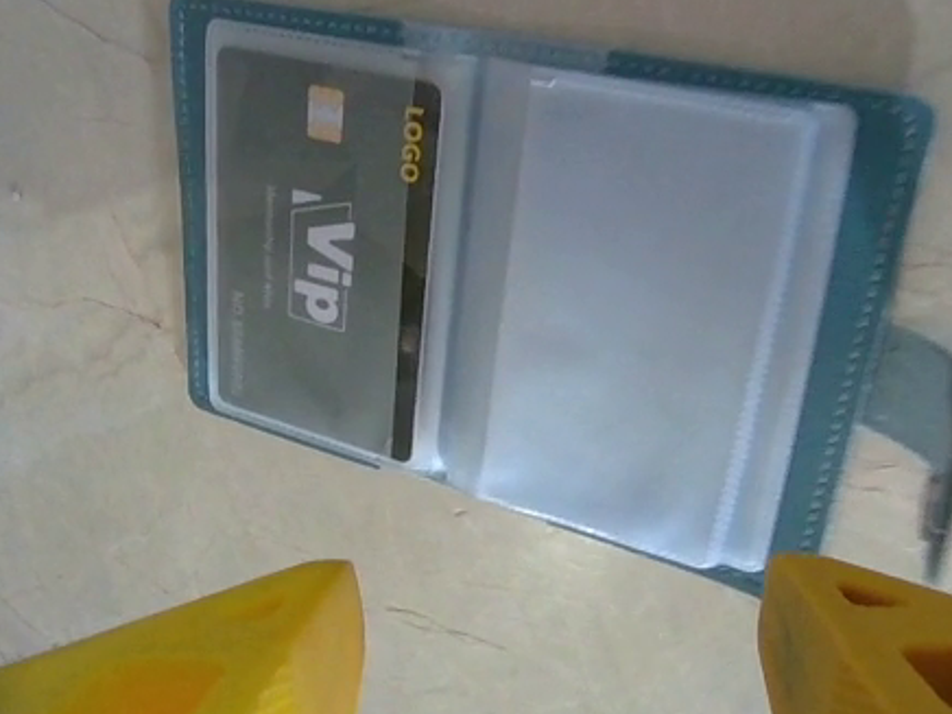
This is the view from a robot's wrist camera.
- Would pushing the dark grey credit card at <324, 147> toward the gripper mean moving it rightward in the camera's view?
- yes
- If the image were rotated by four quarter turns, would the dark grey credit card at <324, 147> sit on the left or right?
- left
